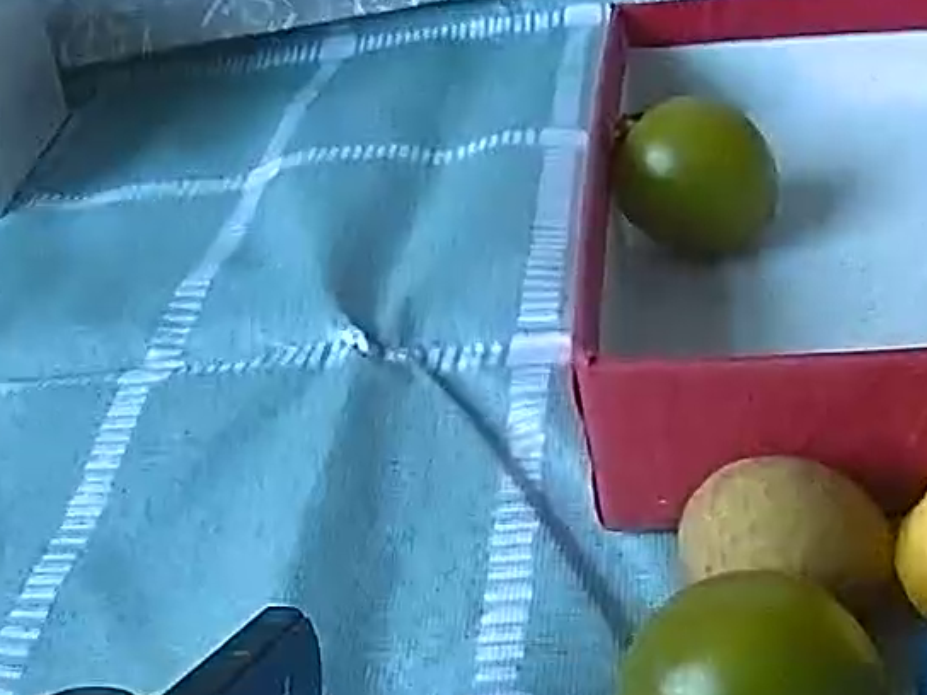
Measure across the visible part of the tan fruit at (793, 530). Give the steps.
Actual span ≈ 3.1 cm
Opposite edges: (684, 508), (894, 551)
Span in the image = sqrt((894 - 684)^2 + (551 - 508)^2) = 214 px
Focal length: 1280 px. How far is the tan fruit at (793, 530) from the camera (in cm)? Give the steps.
Distance = focal length * actual span / span in the image = 1280 * 3.1 / 214 = 18.5 cm
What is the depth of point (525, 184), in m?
0.329
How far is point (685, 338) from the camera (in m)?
0.255
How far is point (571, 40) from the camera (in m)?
0.419
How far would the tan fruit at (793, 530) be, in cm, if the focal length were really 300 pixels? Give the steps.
Distance = focal length * actual span / span in the image = 300 * 3.1 / 214 = 4.3 cm
